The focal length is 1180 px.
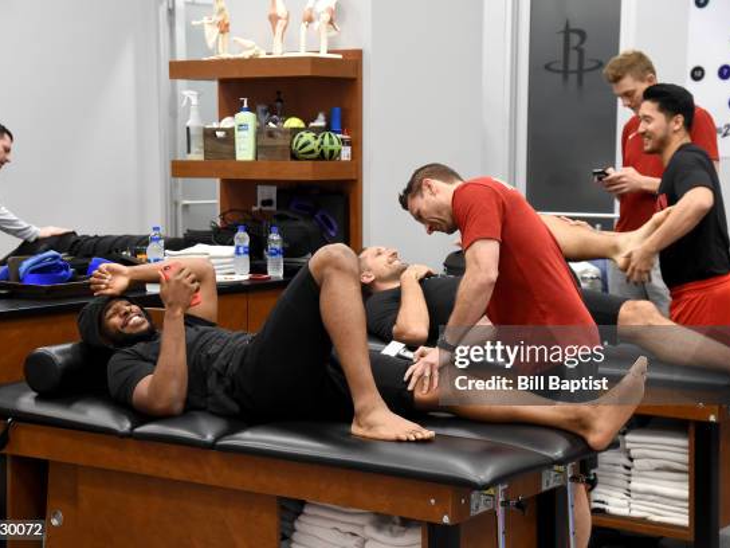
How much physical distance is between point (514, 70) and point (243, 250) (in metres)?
1.85

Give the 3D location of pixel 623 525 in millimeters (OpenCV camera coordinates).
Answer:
(860, 838, 3924)

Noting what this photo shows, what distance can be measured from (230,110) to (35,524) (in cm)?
299

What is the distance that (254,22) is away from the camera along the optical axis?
597cm

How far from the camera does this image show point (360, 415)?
10.1 feet

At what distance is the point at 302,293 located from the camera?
10.4ft

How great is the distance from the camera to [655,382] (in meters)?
3.74

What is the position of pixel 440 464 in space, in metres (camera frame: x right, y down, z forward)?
(0.18, 0.45, 2.76)

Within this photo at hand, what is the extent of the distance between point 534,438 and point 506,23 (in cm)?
338

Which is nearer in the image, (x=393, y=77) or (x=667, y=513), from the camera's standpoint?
(x=667, y=513)

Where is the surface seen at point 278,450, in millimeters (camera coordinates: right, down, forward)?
(-219, 446, 2975)

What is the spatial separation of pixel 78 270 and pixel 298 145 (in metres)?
1.46

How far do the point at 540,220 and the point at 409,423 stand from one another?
80 centimetres

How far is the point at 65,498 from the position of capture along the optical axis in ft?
11.4

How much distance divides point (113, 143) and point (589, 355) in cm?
455

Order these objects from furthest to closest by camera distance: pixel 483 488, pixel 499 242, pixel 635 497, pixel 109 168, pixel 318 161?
1. pixel 109 168
2. pixel 318 161
3. pixel 635 497
4. pixel 499 242
5. pixel 483 488

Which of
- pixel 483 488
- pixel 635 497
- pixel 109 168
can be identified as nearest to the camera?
pixel 483 488

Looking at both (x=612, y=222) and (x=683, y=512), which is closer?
(x=683, y=512)

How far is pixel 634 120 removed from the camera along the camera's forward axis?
193 inches

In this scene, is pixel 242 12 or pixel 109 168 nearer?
pixel 242 12

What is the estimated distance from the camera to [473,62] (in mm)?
5691

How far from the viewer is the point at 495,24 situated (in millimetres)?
5953

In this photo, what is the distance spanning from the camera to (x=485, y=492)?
2.80 m
